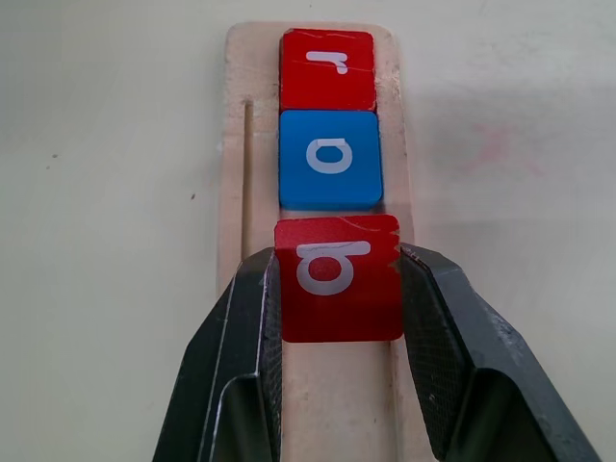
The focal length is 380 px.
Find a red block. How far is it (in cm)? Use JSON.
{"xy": [339, 260], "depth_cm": 9.7}
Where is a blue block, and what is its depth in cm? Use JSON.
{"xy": [330, 149], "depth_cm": 11.8}
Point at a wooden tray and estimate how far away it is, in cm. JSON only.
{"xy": [349, 398], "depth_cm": 10.5}
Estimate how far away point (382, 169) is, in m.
0.120
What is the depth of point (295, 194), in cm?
11.5
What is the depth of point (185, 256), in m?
0.118
